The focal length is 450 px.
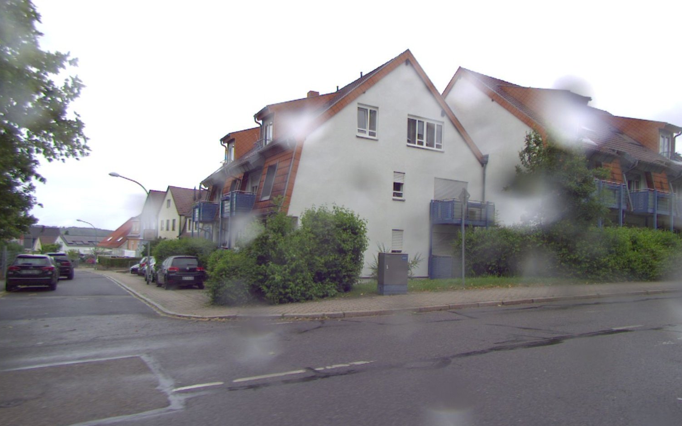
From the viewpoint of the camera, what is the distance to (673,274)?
19.5 meters

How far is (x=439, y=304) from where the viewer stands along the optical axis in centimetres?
1051

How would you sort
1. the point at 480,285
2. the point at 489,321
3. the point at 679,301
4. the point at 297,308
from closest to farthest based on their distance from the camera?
1. the point at 489,321
2. the point at 297,308
3. the point at 679,301
4. the point at 480,285

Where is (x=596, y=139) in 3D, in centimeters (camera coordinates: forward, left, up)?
(2475, -1388, 385)

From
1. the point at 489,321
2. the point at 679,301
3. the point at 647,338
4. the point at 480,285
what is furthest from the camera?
the point at 480,285

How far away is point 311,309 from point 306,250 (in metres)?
2.89

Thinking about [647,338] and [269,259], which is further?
[269,259]

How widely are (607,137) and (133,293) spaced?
26172mm

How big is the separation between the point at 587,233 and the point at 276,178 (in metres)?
12.9

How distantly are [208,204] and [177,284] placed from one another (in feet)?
28.5

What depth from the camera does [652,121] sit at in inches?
1110

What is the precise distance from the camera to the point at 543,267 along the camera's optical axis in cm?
1781

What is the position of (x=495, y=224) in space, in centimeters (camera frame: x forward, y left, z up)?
(2413, -826, -58)

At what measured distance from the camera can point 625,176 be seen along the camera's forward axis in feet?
87.4

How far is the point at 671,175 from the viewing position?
28.7 meters

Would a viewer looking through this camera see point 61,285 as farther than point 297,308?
Yes

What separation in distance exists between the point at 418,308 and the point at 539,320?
258 centimetres

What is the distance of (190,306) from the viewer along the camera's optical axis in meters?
11.5

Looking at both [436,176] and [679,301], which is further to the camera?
[436,176]

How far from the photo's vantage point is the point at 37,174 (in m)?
13.4

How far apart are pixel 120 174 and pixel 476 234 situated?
18310 mm

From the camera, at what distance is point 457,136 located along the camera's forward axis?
2457cm

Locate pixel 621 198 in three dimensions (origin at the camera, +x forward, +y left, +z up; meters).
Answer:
(22.61, -13.97, 0.70)
